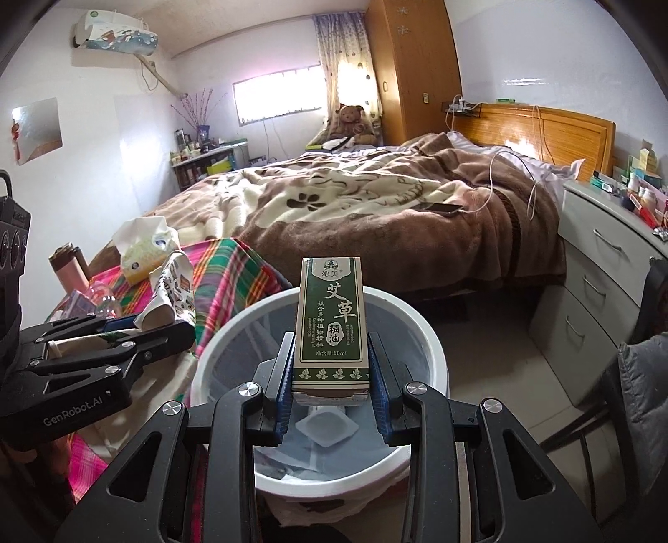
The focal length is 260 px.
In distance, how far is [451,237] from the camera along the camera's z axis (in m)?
0.541

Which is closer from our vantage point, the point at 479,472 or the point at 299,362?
the point at 479,472

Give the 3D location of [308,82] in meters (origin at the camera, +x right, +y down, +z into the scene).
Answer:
(-0.186, -1.945, 2.028)

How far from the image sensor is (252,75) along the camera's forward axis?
193.9 centimetres

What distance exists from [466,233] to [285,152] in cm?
235.7

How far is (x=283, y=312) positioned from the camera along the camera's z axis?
309mm

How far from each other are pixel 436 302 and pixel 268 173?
100.4 centimetres

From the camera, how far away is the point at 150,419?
0.184ft

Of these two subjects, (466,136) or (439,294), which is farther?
(466,136)

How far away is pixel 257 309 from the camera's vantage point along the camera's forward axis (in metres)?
0.291

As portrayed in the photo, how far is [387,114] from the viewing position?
1943mm

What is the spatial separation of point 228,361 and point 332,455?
0.520 ft

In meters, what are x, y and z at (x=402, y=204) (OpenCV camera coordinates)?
(0.225, -0.218, 0.727)

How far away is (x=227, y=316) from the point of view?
34.0 cm

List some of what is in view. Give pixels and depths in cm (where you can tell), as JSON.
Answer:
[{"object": "bin", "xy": [434, 346], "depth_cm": 20.6}, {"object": "chair", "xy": [643, 376]}, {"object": "patterned cup", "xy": [175, 292], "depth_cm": 15.1}, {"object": "green carton", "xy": [331, 317], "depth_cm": 10.7}, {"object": "small clear plastic tray", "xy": [328, 428]}]

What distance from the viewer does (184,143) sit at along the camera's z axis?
6.890 ft

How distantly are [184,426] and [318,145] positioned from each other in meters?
2.463
